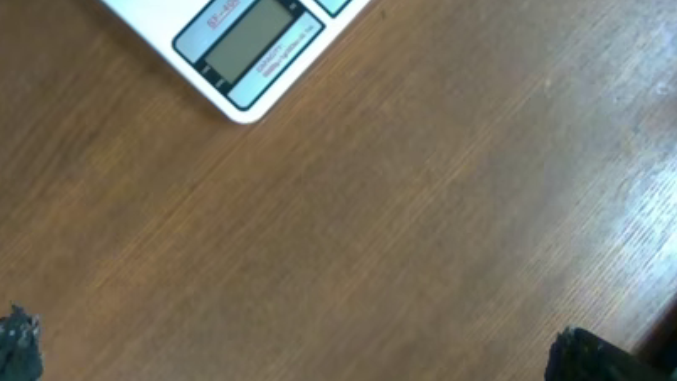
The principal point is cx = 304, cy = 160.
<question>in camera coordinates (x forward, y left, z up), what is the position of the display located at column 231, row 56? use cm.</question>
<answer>[30.2, 3.9, 5.7]</answer>
